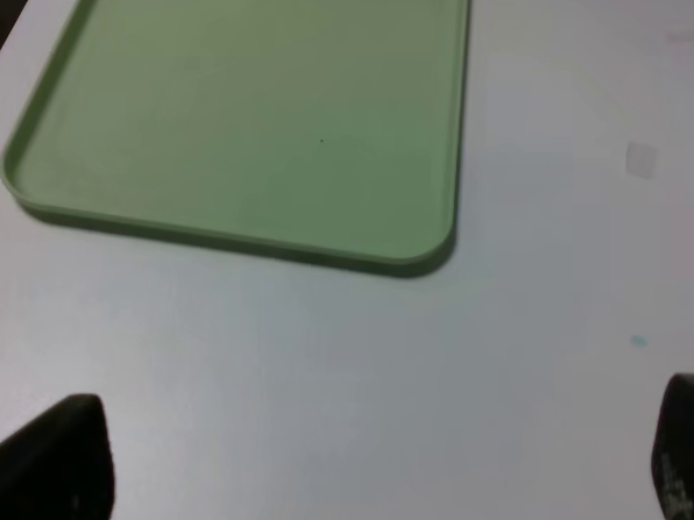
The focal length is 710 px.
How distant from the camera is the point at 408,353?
1.257 feet

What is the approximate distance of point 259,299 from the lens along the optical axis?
393mm

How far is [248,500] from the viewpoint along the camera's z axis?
338 millimetres

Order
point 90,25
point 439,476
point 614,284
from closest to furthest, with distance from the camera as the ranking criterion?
point 439,476, point 614,284, point 90,25

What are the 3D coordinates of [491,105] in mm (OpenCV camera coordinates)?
(99, -105, 483)

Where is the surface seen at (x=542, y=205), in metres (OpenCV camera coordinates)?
(0.122, -0.034, 0.442)

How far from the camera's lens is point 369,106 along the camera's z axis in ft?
1.53

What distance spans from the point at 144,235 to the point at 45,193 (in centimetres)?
6.4

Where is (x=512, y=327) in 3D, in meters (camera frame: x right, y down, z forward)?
(0.093, 0.038, 0.396)

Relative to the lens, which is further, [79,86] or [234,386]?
[79,86]

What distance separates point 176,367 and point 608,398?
228 mm

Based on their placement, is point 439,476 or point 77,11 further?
point 77,11

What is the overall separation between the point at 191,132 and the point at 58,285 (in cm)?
12.5

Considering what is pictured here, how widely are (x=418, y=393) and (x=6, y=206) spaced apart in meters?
0.26

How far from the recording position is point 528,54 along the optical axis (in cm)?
51.2

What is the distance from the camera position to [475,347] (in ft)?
1.27

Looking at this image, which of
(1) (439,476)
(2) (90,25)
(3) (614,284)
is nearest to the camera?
(1) (439,476)

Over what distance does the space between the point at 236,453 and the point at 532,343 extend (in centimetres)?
16.9

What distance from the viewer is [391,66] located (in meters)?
0.49

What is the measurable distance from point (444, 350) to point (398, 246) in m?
0.07

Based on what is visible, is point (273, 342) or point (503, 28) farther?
point (503, 28)

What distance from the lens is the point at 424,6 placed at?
1.710 ft

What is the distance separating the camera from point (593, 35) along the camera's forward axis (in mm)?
528
